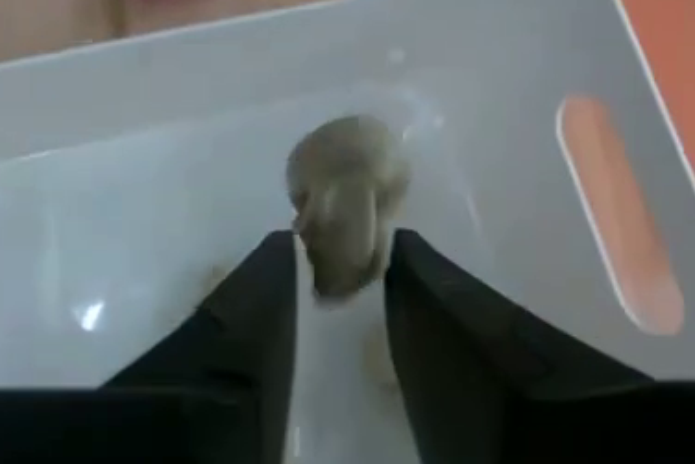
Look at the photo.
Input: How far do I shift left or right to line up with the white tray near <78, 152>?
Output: Left 0.075 meters.
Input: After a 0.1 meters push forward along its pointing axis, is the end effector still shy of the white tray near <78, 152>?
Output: No.
